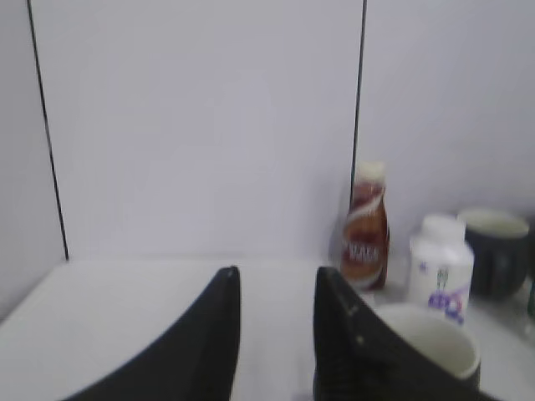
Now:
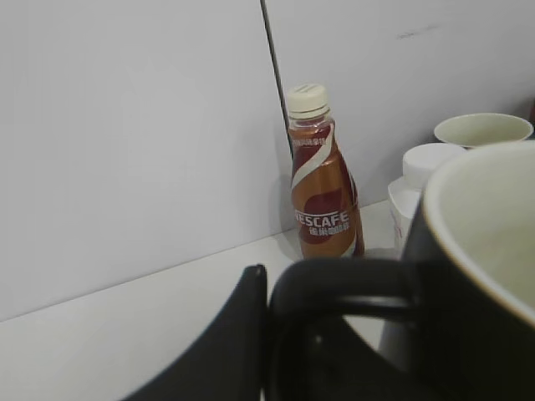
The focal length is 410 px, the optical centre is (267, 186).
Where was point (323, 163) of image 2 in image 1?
[372, 212]
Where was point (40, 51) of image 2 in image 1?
[216, 97]
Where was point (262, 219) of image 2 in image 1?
[316, 243]
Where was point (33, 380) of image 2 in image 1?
[146, 296]
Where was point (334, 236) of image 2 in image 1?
[366, 263]
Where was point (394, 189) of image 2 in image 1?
[413, 239]
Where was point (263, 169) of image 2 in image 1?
[328, 207]
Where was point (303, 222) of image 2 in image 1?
[347, 248]
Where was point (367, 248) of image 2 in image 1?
[387, 281]
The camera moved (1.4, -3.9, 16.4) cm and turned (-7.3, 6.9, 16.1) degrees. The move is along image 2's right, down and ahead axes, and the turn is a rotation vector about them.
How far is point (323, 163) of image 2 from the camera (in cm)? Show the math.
Same point in image 1: (372, 212)
Lens distortion: small
Corrected for the turn = (372, 212) rotated by (7.3, -6.9, -16.1) degrees = (317, 138)
Parallax in y = 138 - 163 = -25 px
Pixels from centre = 138 - 186 = -48 px
Depth = (focal length * move down - pixels from centre * move ahead) / parallax = (410 * (-3.9) - (-48) * 16.4) / (-25) = (-1599 - (-787.2)) / (-25) = -811.8 / (-25) = 32.5 cm
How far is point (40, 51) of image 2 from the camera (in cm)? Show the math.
Same point in image 1: (216, 97)
Lens distortion: small
Corrected for the turn = (216, 97) rotated by (7.3, -6.9, -16.1) degrees = (131, 64)
Parallax in x = 131 - 40 = 91 px
Pixels from centre = 131 - 267 = -136 px
Depth = (focal length * move right - pixels from centre * move ahead) / parallax = (410 * 1.4 - (-136) * 16.4) / 91 = (574 - (-2230.4)) / 91 = 2804.4 / 91 = 30.8 cm
